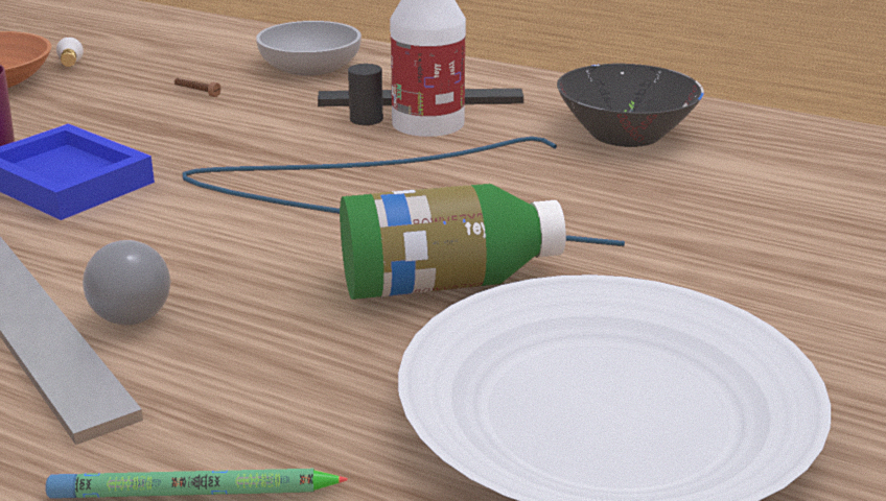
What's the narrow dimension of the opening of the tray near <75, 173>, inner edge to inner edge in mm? 54
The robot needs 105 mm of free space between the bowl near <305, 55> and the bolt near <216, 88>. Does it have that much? No.
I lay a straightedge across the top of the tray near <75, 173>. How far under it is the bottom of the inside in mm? 10
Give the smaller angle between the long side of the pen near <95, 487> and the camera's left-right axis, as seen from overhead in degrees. 2
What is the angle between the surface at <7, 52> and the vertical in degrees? 48
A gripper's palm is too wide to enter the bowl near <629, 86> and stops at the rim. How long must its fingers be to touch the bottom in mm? 30
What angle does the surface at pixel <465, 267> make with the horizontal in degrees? 82
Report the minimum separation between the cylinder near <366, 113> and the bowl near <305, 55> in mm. 76
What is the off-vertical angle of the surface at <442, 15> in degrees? 31
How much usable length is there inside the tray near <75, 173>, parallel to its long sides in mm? 71
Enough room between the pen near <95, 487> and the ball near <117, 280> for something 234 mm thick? No.
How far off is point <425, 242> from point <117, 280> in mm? 152
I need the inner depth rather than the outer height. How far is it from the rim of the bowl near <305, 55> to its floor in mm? 19
